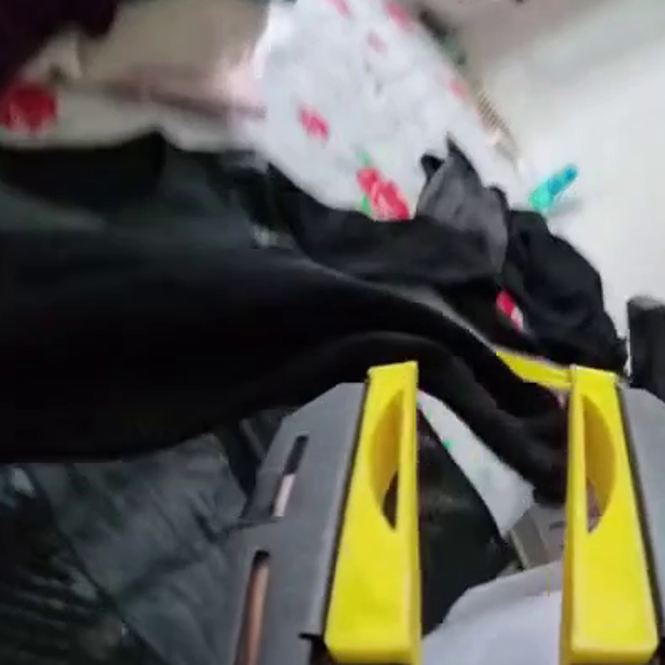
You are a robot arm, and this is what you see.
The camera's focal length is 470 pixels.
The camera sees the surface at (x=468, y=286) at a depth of 879 millimeters.
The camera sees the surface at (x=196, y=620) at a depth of 309 millimeters.
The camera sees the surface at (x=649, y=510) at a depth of 64 millimeters.
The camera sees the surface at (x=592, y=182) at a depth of 1838 millimeters.
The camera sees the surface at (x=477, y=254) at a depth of 904 millimeters.
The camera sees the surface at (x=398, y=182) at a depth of 989 millimeters.
